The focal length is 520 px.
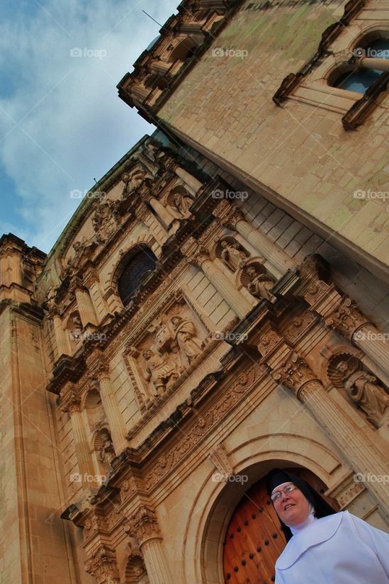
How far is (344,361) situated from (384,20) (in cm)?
502

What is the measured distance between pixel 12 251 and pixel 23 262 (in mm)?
624

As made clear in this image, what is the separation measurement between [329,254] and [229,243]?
8.34 feet

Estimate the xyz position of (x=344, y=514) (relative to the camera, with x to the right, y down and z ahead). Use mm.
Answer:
(995, 1478, 3463)

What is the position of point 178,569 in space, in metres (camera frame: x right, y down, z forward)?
(-0.24, 4.13, 7.70)

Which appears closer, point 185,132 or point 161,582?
point 161,582

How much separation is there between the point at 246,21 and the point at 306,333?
7810mm

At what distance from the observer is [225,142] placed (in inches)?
360

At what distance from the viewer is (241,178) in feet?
27.9

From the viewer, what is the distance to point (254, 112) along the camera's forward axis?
29.2 feet

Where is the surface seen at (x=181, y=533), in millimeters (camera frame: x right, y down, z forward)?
(-200, 3709, 7947)

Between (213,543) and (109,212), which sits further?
(109,212)

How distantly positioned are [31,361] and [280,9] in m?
10.3

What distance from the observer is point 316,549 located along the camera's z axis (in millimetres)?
3328

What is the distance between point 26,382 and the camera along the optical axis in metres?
12.9

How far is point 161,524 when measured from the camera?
8.37 metres

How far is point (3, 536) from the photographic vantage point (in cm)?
948

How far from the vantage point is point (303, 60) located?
8.78 m

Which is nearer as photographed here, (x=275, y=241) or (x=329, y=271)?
(x=329, y=271)

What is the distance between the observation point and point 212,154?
934 centimetres

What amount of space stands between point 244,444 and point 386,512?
2.65 metres

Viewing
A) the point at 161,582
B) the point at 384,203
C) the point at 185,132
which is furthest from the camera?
the point at 185,132

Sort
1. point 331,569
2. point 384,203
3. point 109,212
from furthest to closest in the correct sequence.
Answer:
point 109,212, point 384,203, point 331,569
